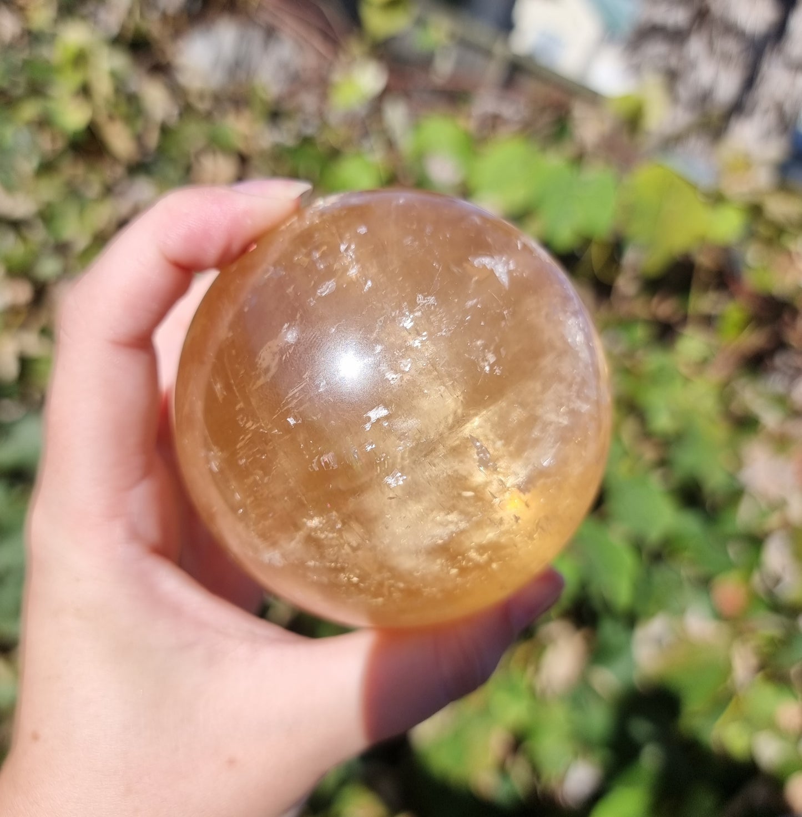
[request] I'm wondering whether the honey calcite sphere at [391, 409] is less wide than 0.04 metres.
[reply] nope
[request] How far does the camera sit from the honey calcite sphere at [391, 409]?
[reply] 0.205 metres
